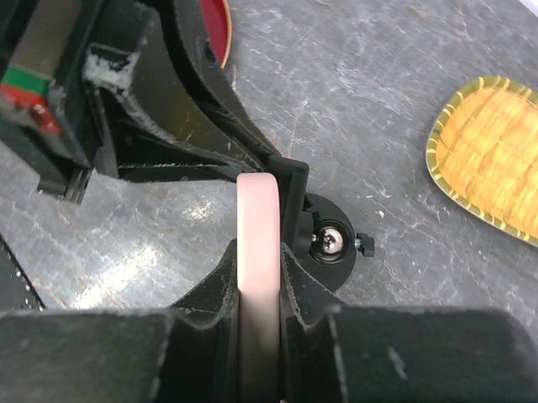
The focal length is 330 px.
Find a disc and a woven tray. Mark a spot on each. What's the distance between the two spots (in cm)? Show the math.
Disc: pixel (258, 209), depth ≈ 9.2 cm
Woven tray: pixel (482, 143), depth ≈ 38.6 cm
Gap in the image plane ≈ 26.8 cm
Depth gap = 38.6 − 9.2 = 29.4 cm
Straight-line distance = √(gap in the image plane² + depth gap²) = √(26.8² + 29.4²) = 39.8 cm
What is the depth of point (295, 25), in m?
0.427
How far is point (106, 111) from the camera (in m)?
0.087
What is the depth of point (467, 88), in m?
0.373
